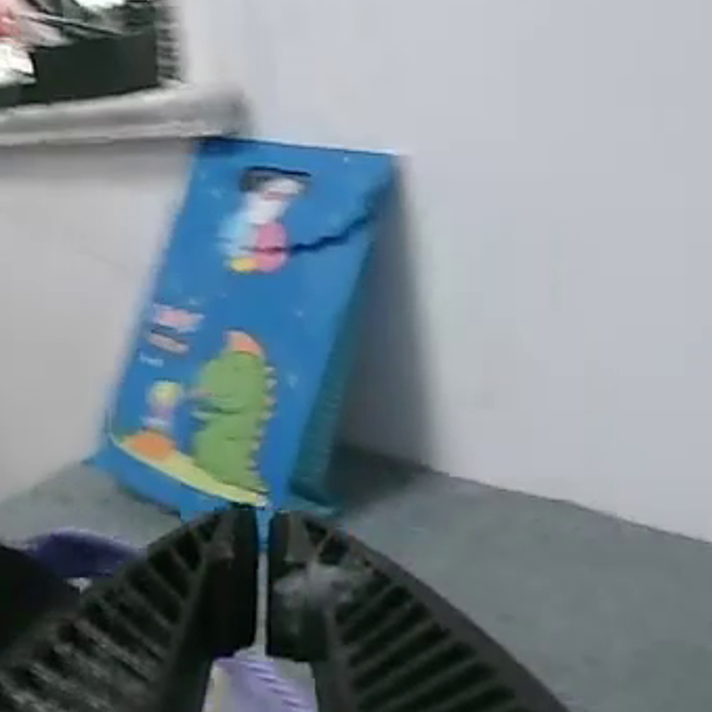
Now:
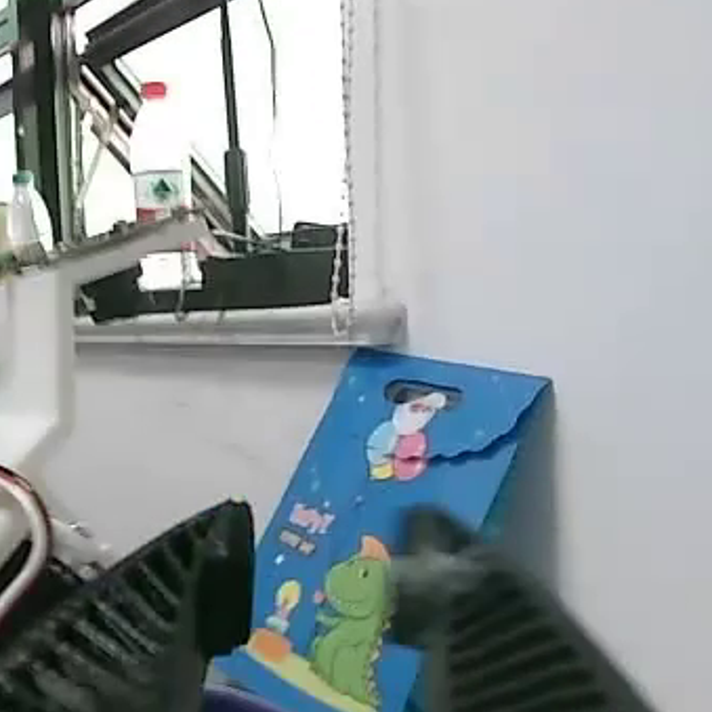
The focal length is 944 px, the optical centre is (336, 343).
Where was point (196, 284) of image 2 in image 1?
[23, 77]
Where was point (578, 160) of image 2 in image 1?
out of view
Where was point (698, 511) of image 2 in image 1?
[546, 273]
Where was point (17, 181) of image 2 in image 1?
out of view
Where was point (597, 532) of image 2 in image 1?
[455, 302]
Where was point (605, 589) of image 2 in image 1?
[465, 353]
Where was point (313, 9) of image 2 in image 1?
out of view
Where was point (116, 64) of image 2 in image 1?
out of view
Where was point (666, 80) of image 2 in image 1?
out of view
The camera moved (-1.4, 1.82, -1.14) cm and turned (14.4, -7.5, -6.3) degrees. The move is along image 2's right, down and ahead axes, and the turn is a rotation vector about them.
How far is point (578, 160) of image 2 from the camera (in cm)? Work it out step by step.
In image 1: out of view, so can't triangulate
Depth by eye: about 59.2 cm
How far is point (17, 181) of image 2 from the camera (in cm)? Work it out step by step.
In image 1: out of view, so can't triangulate
Depth by eye: about 147.7 cm
